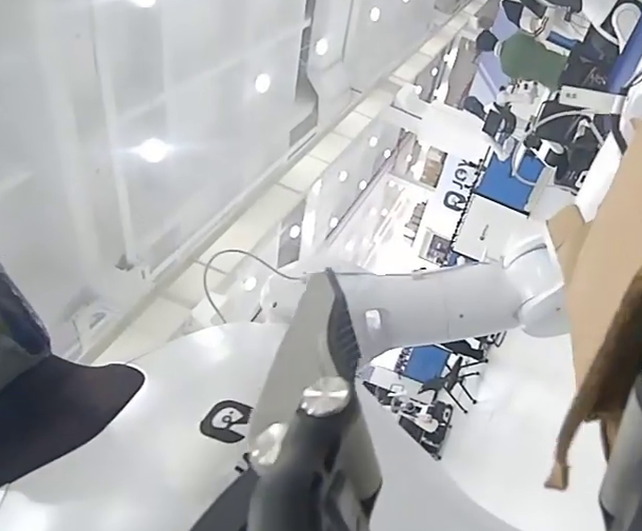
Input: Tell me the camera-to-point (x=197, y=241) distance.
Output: ~17.1 feet
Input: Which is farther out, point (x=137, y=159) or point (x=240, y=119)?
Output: point (x=240, y=119)
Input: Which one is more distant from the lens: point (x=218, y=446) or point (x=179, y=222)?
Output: point (x=179, y=222)
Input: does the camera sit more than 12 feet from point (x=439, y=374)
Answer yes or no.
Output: yes
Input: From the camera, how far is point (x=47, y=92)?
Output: ~12.1 feet
